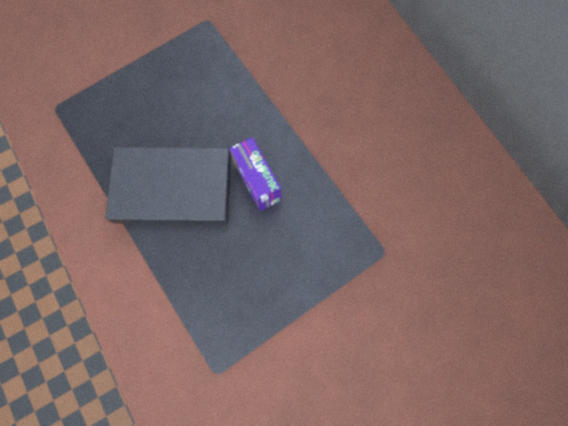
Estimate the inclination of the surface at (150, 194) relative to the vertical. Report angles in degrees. 90
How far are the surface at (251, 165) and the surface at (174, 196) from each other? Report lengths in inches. 3.9
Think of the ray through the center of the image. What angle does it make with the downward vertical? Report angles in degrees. 14
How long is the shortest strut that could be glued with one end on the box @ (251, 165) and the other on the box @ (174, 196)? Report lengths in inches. 0.2
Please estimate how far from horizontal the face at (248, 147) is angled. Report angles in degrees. 0
